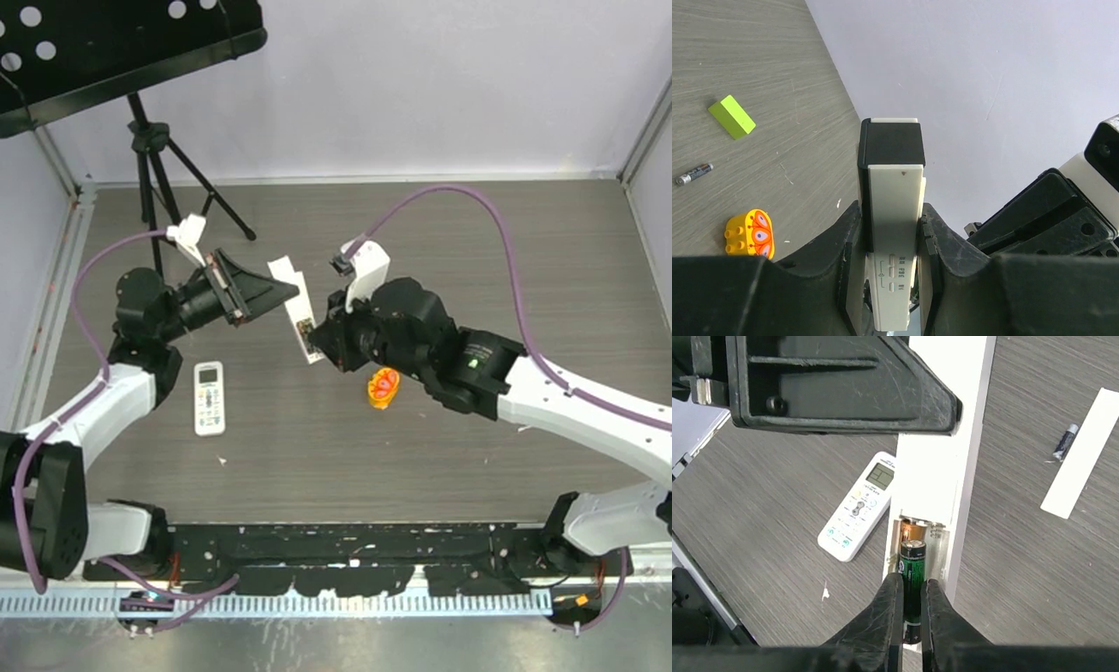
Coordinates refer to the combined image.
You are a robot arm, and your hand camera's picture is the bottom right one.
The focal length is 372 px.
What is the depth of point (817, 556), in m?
0.441
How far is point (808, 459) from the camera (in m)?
0.485
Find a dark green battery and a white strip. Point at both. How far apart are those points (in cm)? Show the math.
Dark green battery: pixel (911, 565), depth ≈ 14.0 cm
White strip: pixel (1084, 451), depth ≈ 38.3 cm
Gap across the image ≈ 20.1 cm
Depth gap = 38.3 − 14.0 = 24.3 cm
Distance = √(gap across the image² + depth gap²) = √(20.1² + 24.3²) = 31.5 cm
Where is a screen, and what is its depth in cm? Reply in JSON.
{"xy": [880, 475], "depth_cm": 42.2}
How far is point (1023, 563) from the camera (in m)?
0.371
